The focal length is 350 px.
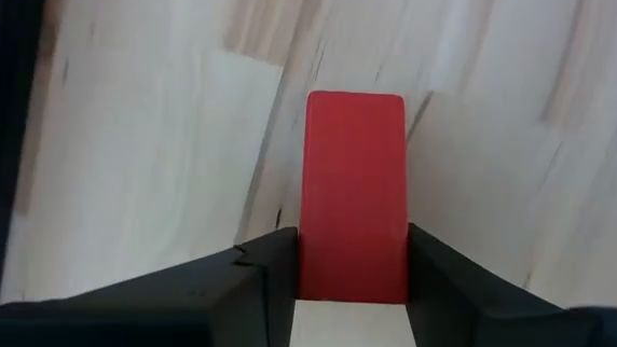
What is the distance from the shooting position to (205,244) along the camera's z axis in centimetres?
11.8

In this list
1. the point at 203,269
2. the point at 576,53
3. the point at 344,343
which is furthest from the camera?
the point at 344,343

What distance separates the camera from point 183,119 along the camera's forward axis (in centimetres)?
11.4

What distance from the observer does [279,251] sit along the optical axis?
0.260ft

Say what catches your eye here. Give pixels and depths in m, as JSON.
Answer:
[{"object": "red rectangular block", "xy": [355, 196], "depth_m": 0.097}]

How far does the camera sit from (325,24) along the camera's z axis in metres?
0.10

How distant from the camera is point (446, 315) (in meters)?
0.07

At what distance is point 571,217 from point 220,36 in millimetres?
112

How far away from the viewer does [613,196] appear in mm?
88

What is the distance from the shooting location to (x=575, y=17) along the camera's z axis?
0.09m

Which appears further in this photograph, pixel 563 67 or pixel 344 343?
pixel 344 343

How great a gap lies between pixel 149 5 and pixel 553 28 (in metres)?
0.12

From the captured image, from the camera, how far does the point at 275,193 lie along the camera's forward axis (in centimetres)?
11.0

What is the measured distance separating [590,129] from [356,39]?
6.5 cm

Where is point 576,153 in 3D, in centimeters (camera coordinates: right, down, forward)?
(7.0, -0.5, 8.9)

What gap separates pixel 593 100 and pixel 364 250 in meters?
0.07

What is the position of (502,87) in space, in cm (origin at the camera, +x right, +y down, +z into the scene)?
(5.1, -2.3, 9.1)

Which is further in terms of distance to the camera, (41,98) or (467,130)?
(41,98)
